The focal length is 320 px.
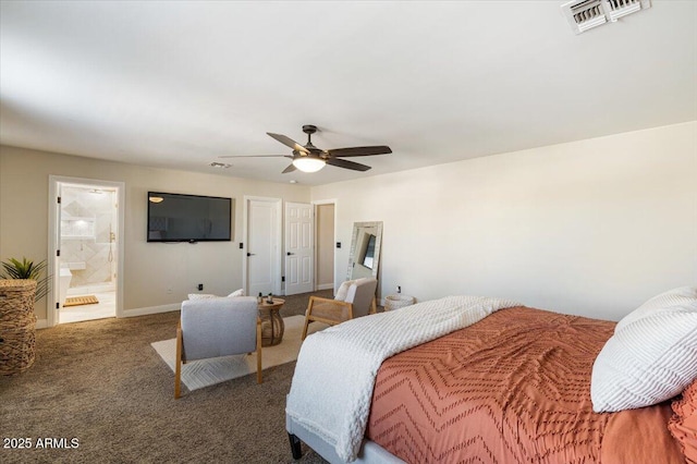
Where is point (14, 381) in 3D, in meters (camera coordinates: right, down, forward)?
(-2.99, 1.34, 2.88)

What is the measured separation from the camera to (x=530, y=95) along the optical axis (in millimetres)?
2566

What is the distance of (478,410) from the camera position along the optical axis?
127 centimetres

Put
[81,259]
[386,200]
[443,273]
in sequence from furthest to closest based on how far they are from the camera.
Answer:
[81,259], [386,200], [443,273]

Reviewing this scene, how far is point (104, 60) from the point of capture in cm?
211

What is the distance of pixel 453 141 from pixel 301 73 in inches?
87.1

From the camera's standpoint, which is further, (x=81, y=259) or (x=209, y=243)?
(x=81, y=259)

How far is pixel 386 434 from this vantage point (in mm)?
1496

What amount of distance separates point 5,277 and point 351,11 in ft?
17.9

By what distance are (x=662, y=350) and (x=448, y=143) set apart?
10.3 ft

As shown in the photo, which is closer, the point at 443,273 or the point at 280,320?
the point at 280,320

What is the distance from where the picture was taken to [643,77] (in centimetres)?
228

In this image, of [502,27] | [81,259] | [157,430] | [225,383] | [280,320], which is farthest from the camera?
[81,259]

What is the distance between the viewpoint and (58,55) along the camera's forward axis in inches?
80.5

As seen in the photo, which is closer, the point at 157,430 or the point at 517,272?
the point at 157,430

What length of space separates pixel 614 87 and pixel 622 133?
134 centimetres

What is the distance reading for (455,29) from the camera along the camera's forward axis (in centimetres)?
177

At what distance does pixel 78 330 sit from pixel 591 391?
5630 millimetres

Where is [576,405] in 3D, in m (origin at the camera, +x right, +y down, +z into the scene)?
(0.90, 0.68, 1.27)

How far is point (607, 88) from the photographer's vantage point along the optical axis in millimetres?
2441

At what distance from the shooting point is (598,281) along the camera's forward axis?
3.55 metres

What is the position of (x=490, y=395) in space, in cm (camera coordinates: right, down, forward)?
(59, 67, 133)

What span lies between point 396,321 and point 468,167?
129 inches
